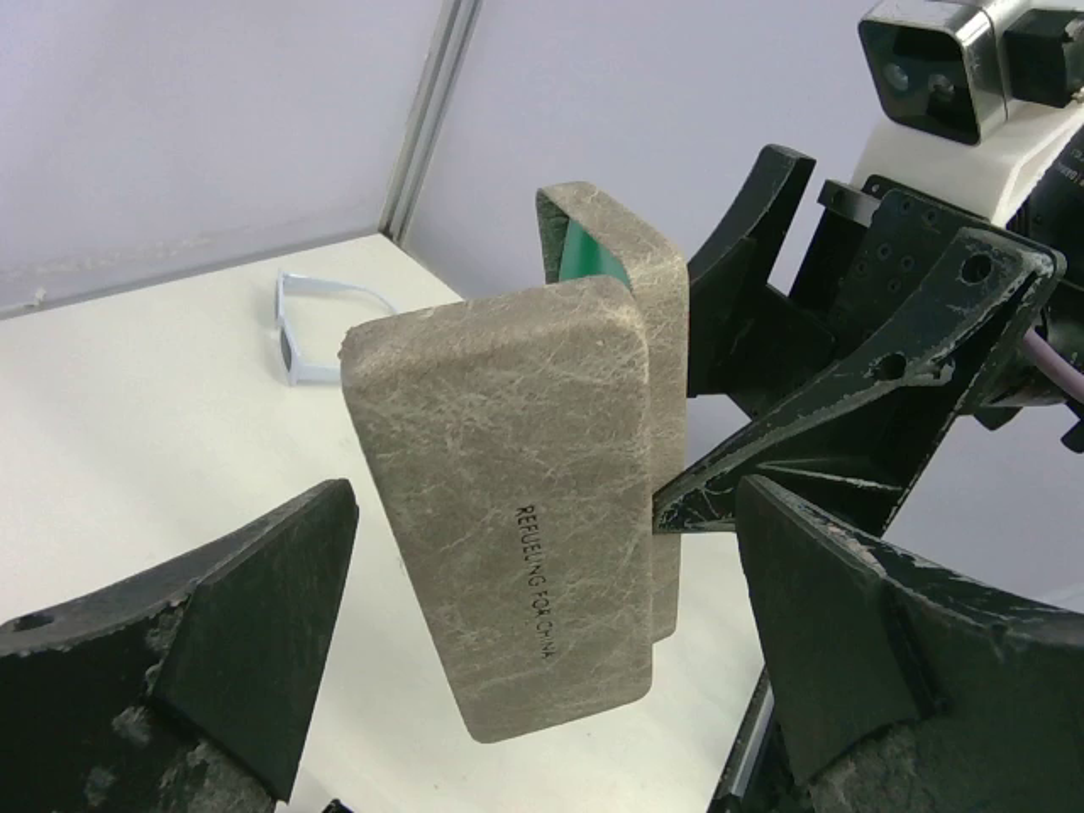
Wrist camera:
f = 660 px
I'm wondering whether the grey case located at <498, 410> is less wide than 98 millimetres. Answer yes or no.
Yes.

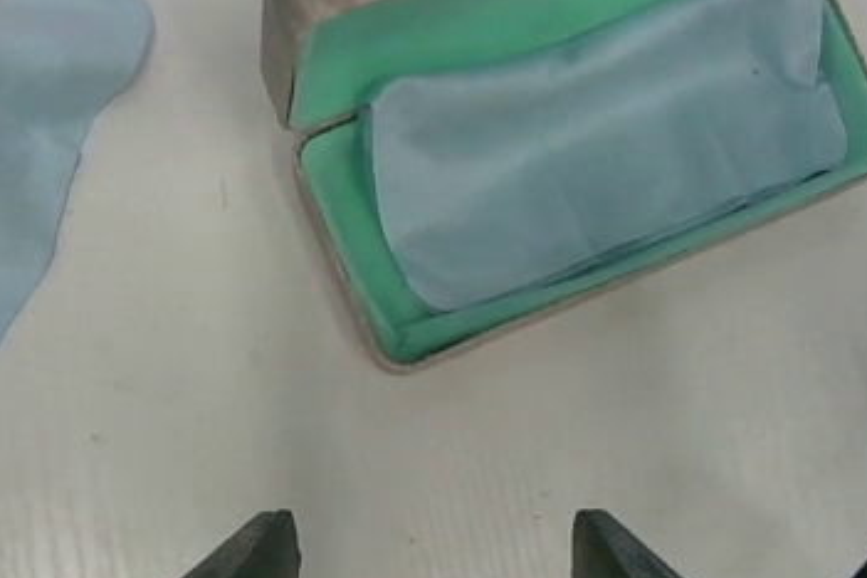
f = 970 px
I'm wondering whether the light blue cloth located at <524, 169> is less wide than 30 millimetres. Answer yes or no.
No.

